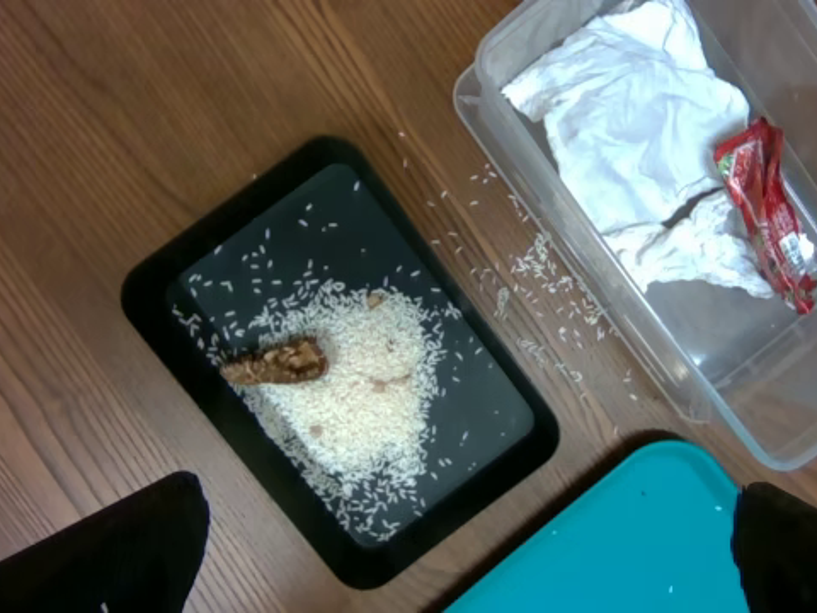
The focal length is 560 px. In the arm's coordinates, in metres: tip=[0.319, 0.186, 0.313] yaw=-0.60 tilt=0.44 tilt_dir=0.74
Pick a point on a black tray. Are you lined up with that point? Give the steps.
Black tray: at (492, 428)
Going straight down, the gripper lands at: (427, 341)
Offset right in the picture ≈ 0.050 m
Offset up in the picture ≈ -0.065 m
Picture right, in the arm's axes = (cos(yaw), sin(yaw)) = (cos(-0.60), sin(-0.60)) = (0.825, -0.565)
Picture up, in the arm's axes = (-sin(yaw), cos(yaw)) = (0.565, 0.825)
Move = offset right × picture right + offset up × picture up = 0.050 × (0.825, -0.565) + (-0.065) × (0.565, 0.825) = (0.005, -0.082) m
Goal = tip + move = (0.319, 0.186) + (0.005, -0.082) = (0.324, 0.104) m
Length of the move = √(0.005² + (-0.082)²) = 0.082 m
Lined up (within 0.02 m)? 0.082 ≥ 0.02, so no
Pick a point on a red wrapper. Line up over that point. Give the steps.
Red wrapper: at (749, 154)
Going straight down, the gripper lands at: (427, 341)
Offset right in the picture ≈ 0.219 m
Offset up in the picture ≈ 0.134 m
Picture right, in the arm's axes = (cos(yaw), sin(yaw)) = (cos(-0.60), sin(-0.60)) = (0.825, -0.565)
Picture up, in the arm's axes = (-sin(yaw), cos(yaw)) = (0.565, 0.825)
Move = offset right × picture right + offset up × picture up = 0.219 × (0.825, -0.565) + 0.134 × (0.565, 0.825) = (0.256, -0.013) m
Goal = tip + move = (0.319, 0.186) + (0.256, -0.013) = (0.575, 0.173) m
Length of the move = √(0.256² + (-0.013)²) = 0.256 m
Lined up before the move (within 0.02 m)? 0.256 ≥ 0.02, so no
